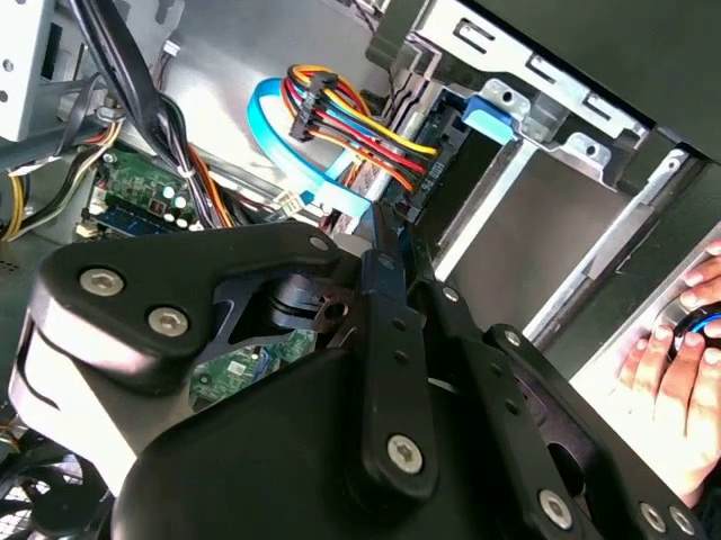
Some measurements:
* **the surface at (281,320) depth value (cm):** 11.0
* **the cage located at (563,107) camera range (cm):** 15.1
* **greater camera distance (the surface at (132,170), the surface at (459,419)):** surface at (132,170)
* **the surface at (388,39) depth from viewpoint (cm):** 12.7
